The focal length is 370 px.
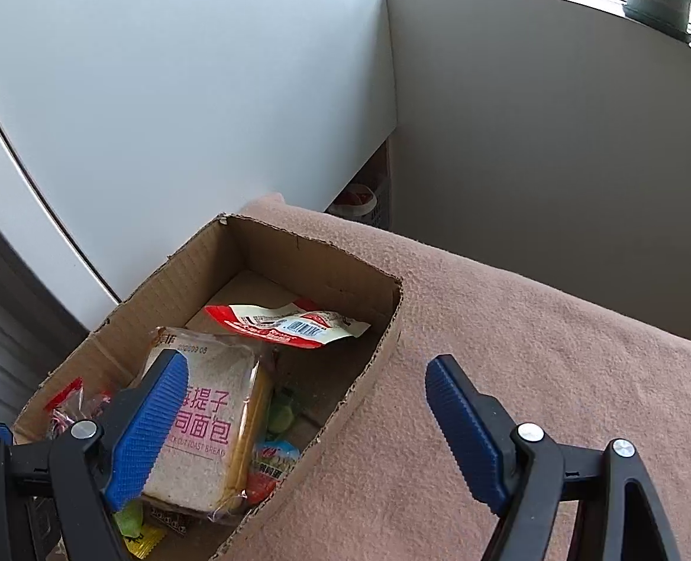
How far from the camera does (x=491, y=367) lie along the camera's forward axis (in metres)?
0.24

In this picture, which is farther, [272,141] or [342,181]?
[342,181]

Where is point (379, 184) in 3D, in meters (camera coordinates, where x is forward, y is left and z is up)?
(0.803, -0.079, 0.217)

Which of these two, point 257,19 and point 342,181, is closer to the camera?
point 257,19

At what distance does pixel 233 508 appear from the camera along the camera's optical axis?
6.16 inches

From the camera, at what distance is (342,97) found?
1.633 feet

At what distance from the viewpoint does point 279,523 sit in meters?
0.18

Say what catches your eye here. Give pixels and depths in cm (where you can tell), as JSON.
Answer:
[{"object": "red pouch", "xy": [287, 326]}, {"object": "pink blanket", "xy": [509, 360], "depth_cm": 24.2}]

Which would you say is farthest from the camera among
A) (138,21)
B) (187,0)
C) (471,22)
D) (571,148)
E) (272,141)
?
(571,148)

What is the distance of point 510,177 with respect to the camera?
2.159 ft

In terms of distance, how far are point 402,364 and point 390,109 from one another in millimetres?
563

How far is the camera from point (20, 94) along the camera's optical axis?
14.1 cm

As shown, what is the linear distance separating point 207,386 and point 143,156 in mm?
201

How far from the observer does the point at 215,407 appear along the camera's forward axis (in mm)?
177

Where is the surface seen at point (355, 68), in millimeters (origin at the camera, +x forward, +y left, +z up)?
(500, -23, 329)

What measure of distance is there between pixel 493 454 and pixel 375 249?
0.844 ft

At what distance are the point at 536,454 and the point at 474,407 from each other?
0.02 metres

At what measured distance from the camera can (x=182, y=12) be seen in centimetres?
22.6
